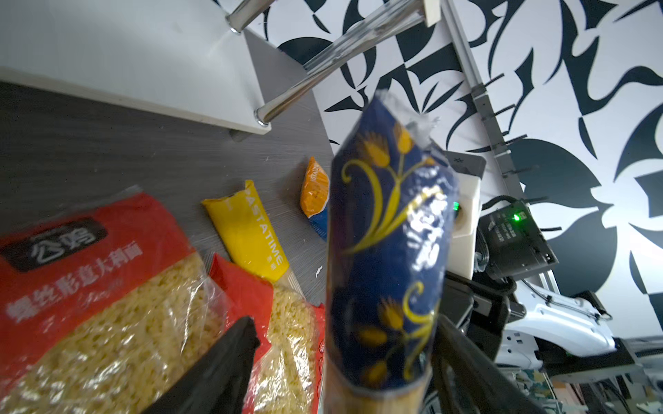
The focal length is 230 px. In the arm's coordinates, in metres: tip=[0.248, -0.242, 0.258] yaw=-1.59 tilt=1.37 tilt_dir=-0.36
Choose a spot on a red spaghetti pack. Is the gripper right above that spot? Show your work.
Red spaghetti pack: at (286, 374)
Spot straight below the gripper: (119, 368)
Gap right in the picture ≈ 0.187 m
Gap up in the picture ≈ 0.012 m (as if seen from straight overhead; perspective puts the point's pixel below the landing spot)
Picture right, in the arm's axes = (cos(yaw), sin(yaw)) = (cos(-1.59), sin(-1.59)) = (-0.019, -1.000)
Picture up, in the arm's axes = (-sin(yaw), cos(yaw)) = (1.000, -0.019)
Move = gap right × picture right + gap up × picture up = 0.187 × (-0.019, -1.000) + 0.012 × (1.000, -0.019) = (0.008, -0.187) m
Target = tip + move = (0.248, -0.242) + (0.008, -0.187) = (0.256, -0.429) m
Length of the move = √(0.008² + (-0.187)²) = 0.187 m
Lined up (within 0.02 m)? 0.187 ≥ 0.02, so no
